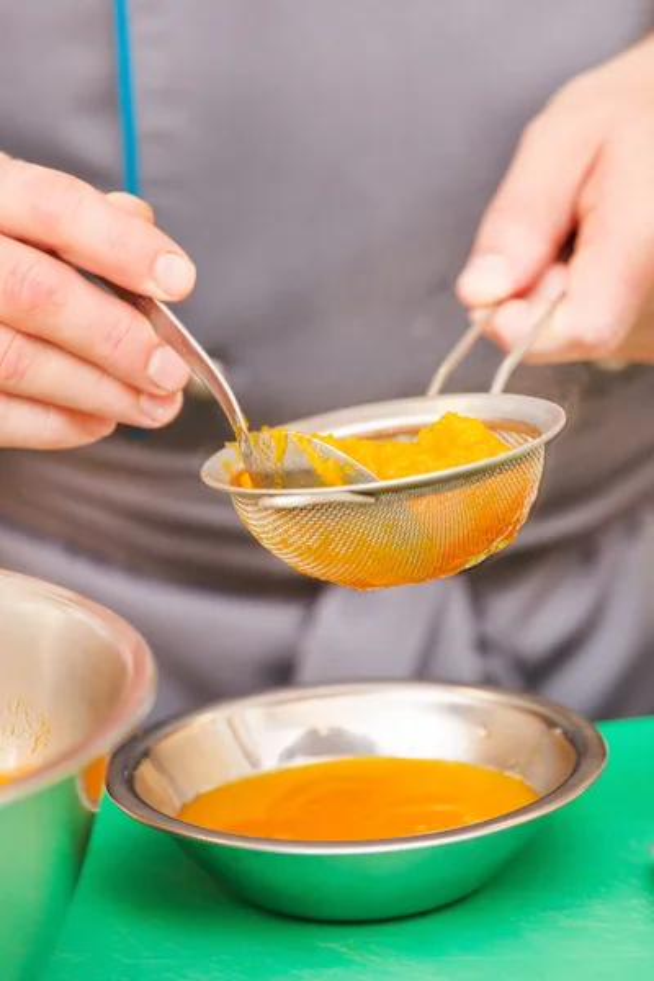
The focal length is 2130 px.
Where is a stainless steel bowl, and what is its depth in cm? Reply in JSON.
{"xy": [358, 733], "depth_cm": 67.7}
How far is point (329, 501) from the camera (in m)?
0.610
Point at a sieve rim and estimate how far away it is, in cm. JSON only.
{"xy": [414, 481], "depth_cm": 60.5}
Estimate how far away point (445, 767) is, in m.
0.649
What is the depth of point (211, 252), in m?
0.776
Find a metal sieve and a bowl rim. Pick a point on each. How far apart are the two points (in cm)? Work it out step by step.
Metal sieve: pixel (406, 504), depth ≈ 61.4 cm
Bowl rim: pixel (524, 815), depth ≈ 57.9 cm
Offset across the image ≈ 9.0 cm
Depth offset = 61.4 - 57.9 = 3.5 cm
Total distance = sqrt(offset across the image^2 + depth offset^2) = sqrt(9.0^2 + 3.5^2) = 9.7 cm
